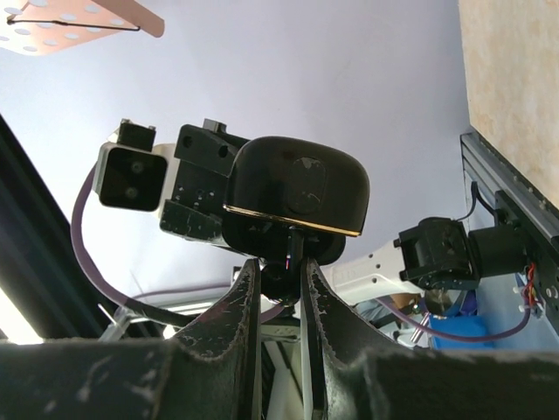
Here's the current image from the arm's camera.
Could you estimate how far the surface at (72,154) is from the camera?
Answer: 33.8 in
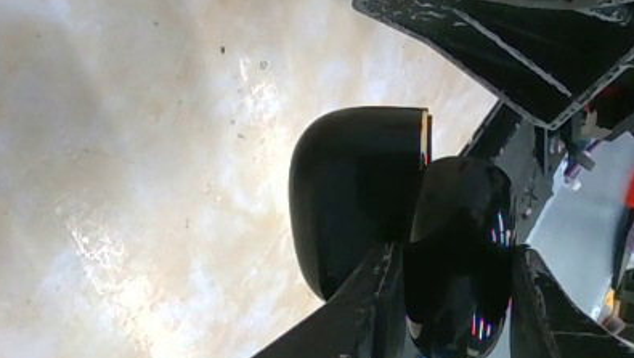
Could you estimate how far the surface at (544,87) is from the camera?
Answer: 8.8 in
